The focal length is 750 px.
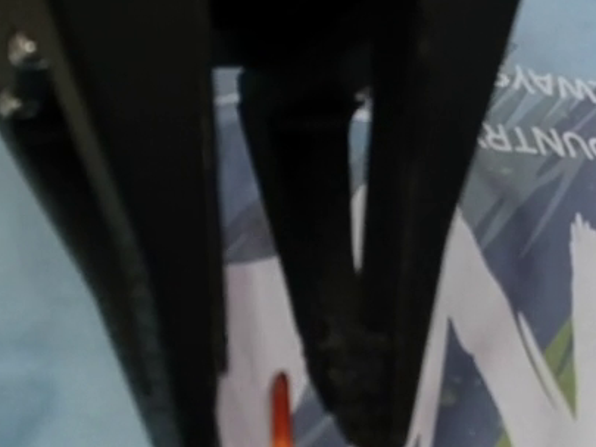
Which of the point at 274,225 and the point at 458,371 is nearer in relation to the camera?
the point at 274,225

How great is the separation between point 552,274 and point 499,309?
0.080 ft

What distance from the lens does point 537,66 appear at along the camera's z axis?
26.8cm

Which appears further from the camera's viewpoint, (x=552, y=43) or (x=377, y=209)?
(x=552, y=43)

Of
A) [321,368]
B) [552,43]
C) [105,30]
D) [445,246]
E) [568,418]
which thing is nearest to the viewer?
[105,30]

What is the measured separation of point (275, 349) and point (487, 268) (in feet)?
0.221

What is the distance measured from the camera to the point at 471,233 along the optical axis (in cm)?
20.6

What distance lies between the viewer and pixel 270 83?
0.138m

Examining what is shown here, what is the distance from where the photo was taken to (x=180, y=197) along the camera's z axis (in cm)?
8.3

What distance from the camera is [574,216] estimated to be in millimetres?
221

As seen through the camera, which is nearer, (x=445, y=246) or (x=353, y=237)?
(x=445, y=246)

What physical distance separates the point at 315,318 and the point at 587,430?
0.091 metres

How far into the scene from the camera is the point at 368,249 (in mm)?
108

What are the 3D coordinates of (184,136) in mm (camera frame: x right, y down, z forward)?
(-12, -10, 82)

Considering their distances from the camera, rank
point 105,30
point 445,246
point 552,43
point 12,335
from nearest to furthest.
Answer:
point 105,30 < point 445,246 < point 12,335 < point 552,43

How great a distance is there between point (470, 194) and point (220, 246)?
14.0cm

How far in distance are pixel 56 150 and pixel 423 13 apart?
6.1 centimetres

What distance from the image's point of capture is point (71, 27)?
0.074 m

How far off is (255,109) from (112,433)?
6.9 centimetres

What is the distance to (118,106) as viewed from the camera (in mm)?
78

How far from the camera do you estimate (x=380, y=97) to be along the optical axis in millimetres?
104

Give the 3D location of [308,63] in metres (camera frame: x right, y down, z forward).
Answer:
(0.002, -0.027, 0.125)

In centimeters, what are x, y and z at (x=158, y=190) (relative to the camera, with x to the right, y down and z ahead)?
(-1.5, -0.4, 8.2)
